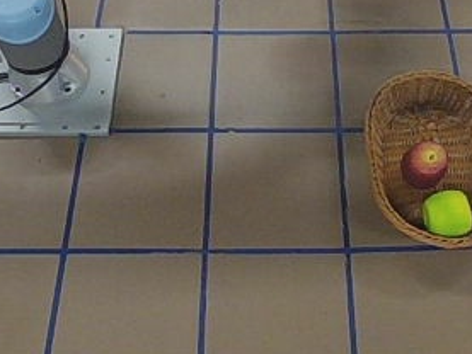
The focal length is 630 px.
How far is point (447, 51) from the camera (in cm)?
126.9
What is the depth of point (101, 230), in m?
1.086
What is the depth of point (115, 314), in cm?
101.2
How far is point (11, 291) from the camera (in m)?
1.032
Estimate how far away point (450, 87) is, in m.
1.159
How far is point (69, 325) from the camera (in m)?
1.004
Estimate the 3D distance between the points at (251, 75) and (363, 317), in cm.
52.0
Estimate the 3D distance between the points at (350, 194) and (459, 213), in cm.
20.0
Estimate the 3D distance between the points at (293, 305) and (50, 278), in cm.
40.5
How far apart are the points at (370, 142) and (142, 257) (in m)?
0.438
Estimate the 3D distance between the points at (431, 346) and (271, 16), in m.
0.730
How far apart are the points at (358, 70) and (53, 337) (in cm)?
74.1
